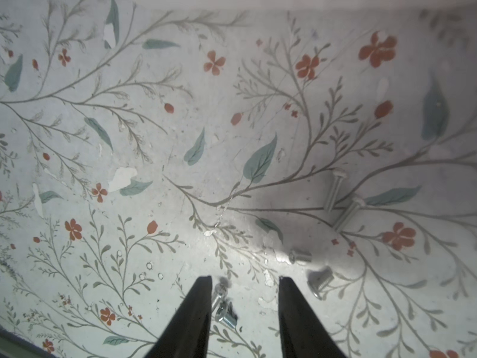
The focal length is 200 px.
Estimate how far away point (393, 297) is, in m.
0.120
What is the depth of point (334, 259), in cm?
12.6
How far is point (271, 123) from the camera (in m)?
0.127
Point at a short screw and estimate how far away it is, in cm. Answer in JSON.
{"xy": [318, 282], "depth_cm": 13.0}
